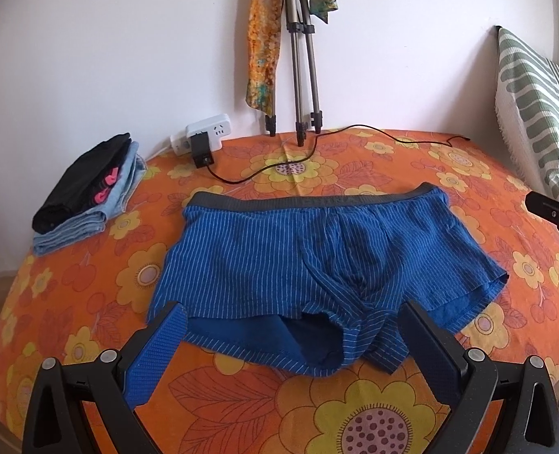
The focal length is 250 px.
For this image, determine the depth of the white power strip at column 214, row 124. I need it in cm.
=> 46.4 cm.
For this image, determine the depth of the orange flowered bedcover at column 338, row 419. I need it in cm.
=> 14.7 cm.
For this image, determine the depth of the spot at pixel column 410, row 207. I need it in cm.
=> 30.7 cm.
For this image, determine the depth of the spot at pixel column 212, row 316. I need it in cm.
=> 22.2 cm.
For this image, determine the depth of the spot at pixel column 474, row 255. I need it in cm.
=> 23.4 cm.
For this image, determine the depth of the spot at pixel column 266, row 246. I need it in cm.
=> 27.5 cm.
